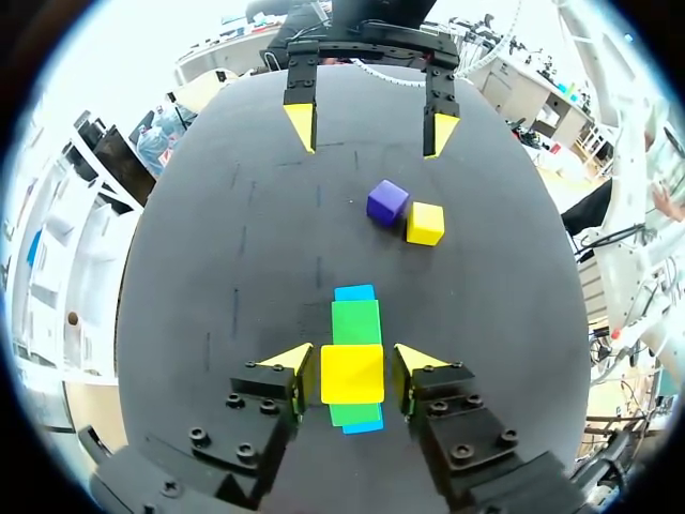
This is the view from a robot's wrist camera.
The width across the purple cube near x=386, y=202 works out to 3cm.
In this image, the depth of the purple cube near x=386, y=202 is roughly 21cm.
